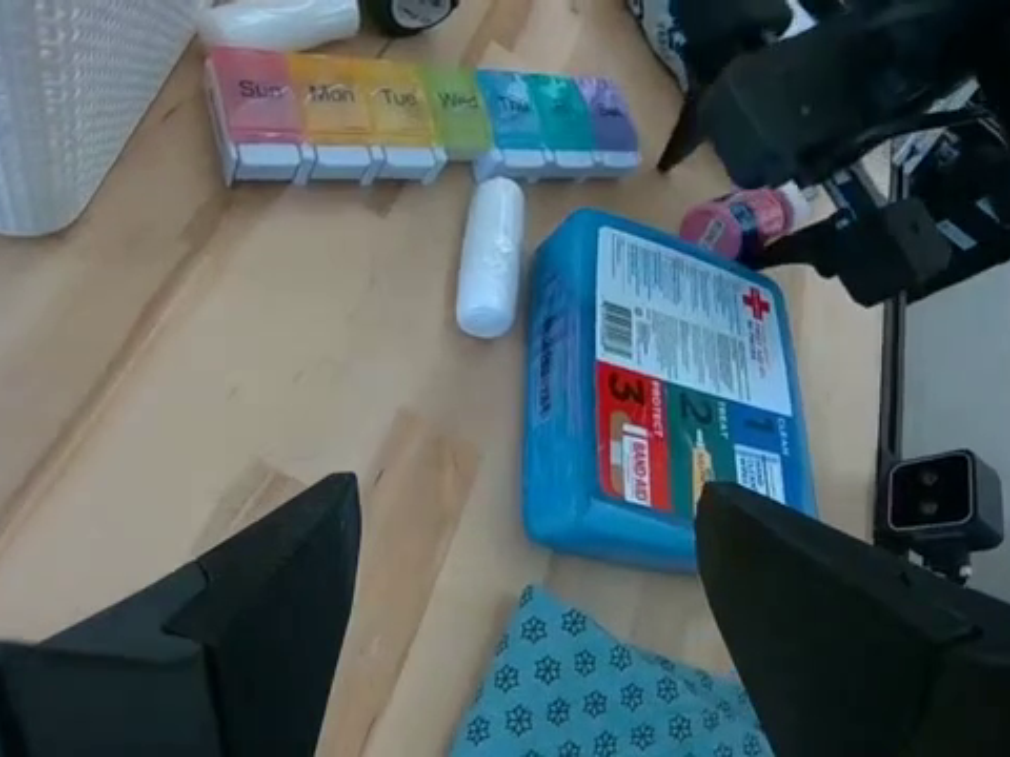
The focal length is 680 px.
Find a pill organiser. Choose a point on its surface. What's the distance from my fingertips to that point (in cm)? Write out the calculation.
Where the fingertips would meet: pixel (529, 504), depth: about 11.0 cm
Pill organiser: pixel (322, 116), depth: about 29.2 cm
Forward = object depth - fingertip depth = 29.2 - 11.0 = 18.2 cm
Right of the fingertips: about -7.2 cm
Down from the fingertips: about -13.5 cm
Total distance = sqrt(forward^2 + right^2 + down^2) = sqrt(18.2^2 + (-7.2)^2 + (-13.5)^2) = 23.8 cm
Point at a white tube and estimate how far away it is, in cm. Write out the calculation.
Pixel: (495, 228)
Edge pixels: (462, 255), (521, 260)
Size in pixels = sqrt((521 - 462)^2 + (260 - 255)^2) = 59 px
Actual size: about 2.7 cm
Distance from the camera = focal length * actual size / size in pixels = 680 * 2.7 / 59 = 31.1 cm
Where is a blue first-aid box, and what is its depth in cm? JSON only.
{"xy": [663, 398], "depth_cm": 29.2}
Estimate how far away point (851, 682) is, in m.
0.07
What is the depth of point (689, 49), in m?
0.35
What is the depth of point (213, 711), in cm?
5.8
